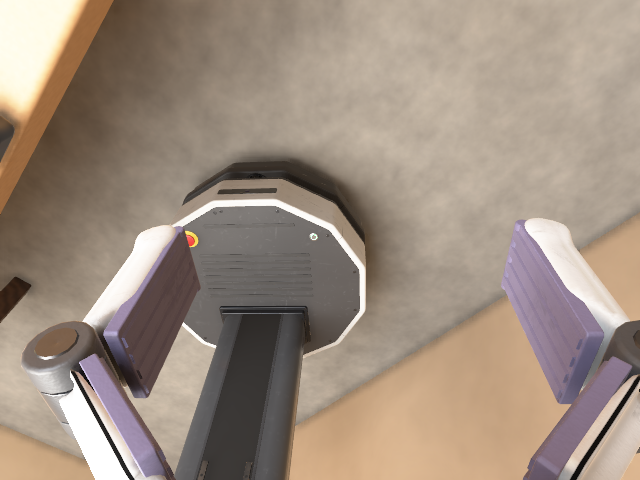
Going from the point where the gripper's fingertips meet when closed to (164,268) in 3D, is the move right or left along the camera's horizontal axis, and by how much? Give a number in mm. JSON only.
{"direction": "left", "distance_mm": 50}

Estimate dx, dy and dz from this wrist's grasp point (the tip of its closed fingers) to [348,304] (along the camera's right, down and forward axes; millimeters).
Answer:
(67, 166, 1023)

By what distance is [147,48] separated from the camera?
3.477ft

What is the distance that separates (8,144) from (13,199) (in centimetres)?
119.5

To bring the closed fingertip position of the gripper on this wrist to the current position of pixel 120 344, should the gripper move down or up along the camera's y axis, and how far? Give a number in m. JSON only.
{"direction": "down", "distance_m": 0.019}

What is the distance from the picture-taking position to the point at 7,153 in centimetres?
37.1

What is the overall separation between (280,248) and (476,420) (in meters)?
0.758

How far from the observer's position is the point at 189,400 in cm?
187.8

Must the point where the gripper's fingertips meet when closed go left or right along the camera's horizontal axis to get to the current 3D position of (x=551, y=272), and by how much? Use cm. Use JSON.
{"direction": "right", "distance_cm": 4.7}

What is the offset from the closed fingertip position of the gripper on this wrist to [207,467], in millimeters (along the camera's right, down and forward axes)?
(-222, 428, 699)

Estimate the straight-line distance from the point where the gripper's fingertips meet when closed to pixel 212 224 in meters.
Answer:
0.940

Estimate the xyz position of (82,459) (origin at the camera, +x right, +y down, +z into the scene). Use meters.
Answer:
(-1.196, 1.106, 2.212)

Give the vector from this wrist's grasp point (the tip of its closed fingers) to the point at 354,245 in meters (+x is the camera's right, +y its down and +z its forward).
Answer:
(0.078, 0.009, 0.953)

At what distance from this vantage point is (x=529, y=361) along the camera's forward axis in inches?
48.58

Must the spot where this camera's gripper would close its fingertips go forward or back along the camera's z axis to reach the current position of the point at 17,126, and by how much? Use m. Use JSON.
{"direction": "forward", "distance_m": 0.219}

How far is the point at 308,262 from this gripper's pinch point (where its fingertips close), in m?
0.951

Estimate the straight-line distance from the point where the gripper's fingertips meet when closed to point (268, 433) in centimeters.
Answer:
85.1

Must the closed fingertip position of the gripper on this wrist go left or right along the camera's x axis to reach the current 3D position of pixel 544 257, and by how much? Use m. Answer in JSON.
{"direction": "right", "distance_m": 0.048}

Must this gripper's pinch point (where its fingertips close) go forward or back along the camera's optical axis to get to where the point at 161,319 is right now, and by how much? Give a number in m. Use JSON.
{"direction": "back", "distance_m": 0.018}

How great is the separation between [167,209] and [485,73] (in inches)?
37.34
